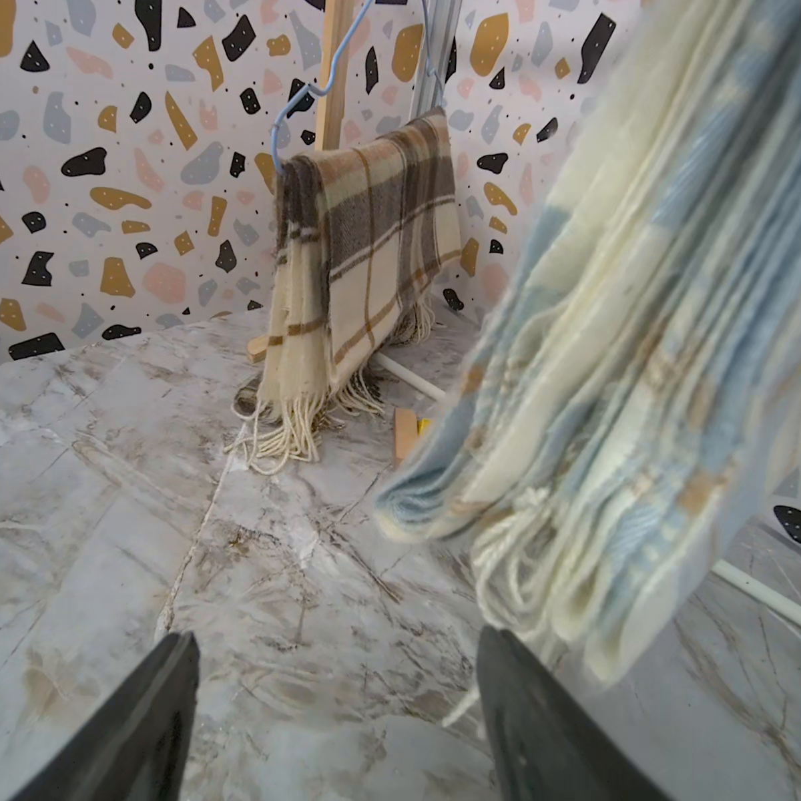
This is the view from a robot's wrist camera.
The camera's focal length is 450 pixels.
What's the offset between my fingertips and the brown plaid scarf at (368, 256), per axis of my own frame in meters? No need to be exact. To get to the brown plaid scarf at (368, 256): 0.02 metres to the right, 0.01 metres up and 0.35 metres forward.
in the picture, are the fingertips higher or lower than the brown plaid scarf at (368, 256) In the picture, the fingertips appear lower than the brown plaid scarf at (368, 256).
